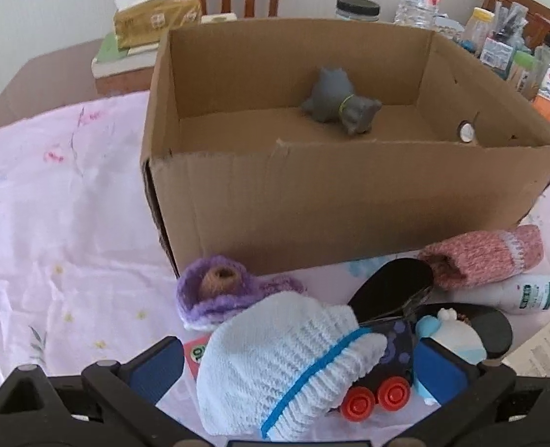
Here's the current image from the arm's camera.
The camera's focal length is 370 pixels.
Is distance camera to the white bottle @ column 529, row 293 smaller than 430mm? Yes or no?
yes
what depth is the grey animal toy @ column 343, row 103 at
about 340mm
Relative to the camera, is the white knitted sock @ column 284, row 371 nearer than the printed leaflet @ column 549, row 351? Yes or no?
yes
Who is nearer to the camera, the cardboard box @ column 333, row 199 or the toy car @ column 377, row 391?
the toy car
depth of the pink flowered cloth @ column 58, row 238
about 258mm
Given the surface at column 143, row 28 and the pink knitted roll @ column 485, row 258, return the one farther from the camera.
the surface at column 143, row 28
